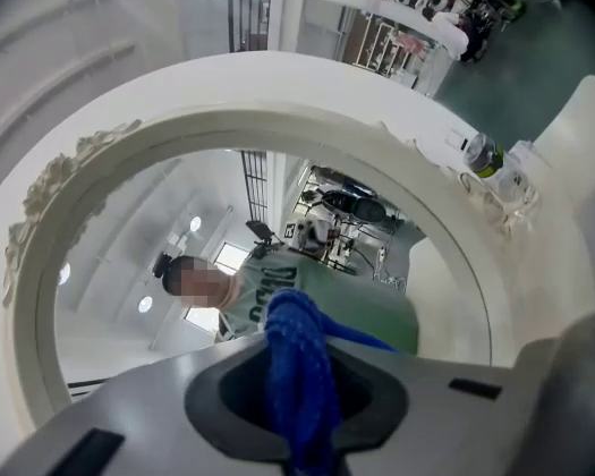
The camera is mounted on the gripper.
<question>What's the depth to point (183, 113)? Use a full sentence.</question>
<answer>Relative to the camera, point (183, 113) sits at a depth of 183 mm.</answer>
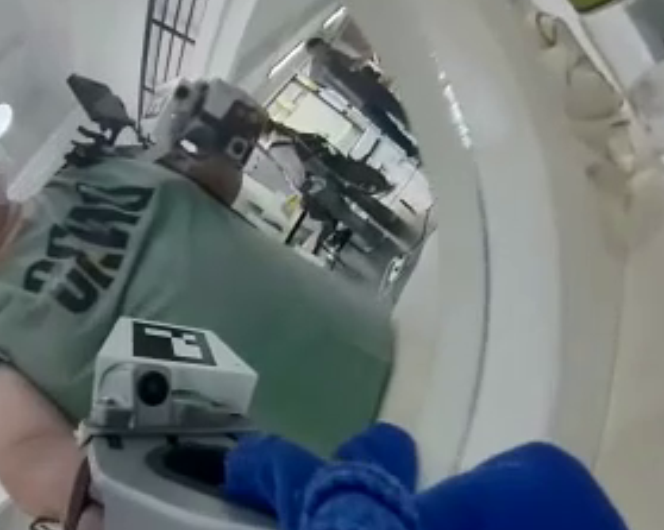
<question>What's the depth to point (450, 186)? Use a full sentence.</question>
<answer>Relative to the camera, point (450, 186) sits at a depth of 180 mm.</answer>
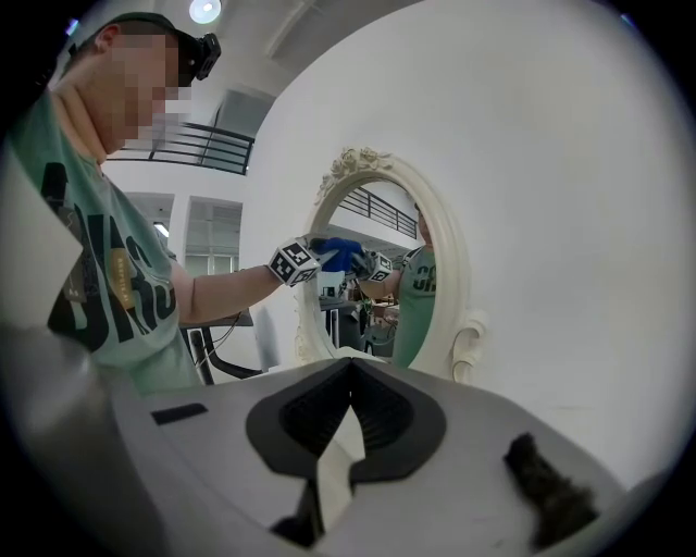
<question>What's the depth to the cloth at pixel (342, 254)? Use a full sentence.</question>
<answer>Relative to the camera, the cloth at pixel (342, 254) sits at a depth of 461 mm.</answer>
